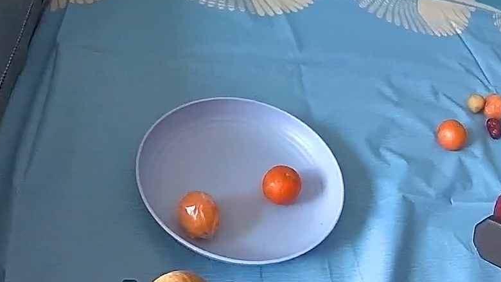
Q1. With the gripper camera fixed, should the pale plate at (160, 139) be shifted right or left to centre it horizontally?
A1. right

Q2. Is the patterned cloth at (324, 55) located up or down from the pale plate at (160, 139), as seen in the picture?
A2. up

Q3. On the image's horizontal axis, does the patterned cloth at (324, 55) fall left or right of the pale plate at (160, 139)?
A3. right

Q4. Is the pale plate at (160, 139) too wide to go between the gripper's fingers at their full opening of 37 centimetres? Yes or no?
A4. No

